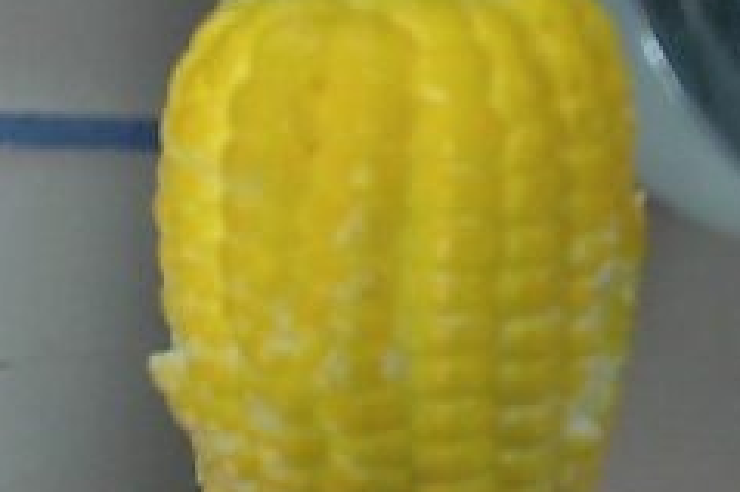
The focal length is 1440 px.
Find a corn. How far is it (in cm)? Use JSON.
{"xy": [397, 205], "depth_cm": 13.9}
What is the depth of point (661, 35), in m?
0.32
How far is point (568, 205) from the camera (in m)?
0.14
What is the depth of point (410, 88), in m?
0.14
